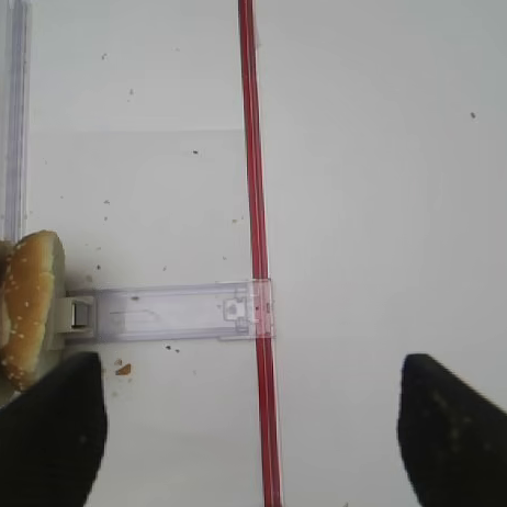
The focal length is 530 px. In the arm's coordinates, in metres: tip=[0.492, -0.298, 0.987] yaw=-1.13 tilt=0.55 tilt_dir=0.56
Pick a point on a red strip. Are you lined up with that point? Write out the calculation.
Red strip: at (266, 362)
Spot straight below the gripper: (274, 358)
Offset right in the picture ≈ -0.004 m
Offset up in the picture ≈ -0.002 m
Picture right, in the arm's axes = (cos(yaw), sin(yaw)) = (cos(-1.13), sin(-1.13)) = (0.427, -0.904)
Picture up, in the arm's axes = (-sin(yaw), cos(yaw)) = (0.904, 0.427)
Move = offset right * picture right + offset up * picture up = -0.004 * (0.427, -0.904) + (-0.002) * (0.904, 0.427) = (-0.004, 0.003) m
New position = tip + move = (0.492, -0.298) + (-0.004, 0.003) = (0.488, -0.295) m
Distance to move = sqrt((-0.004)^2 + 0.003^2) = 0.005 m
Lined up (within 0.02 m)? 0.005 < 0.02, so yes
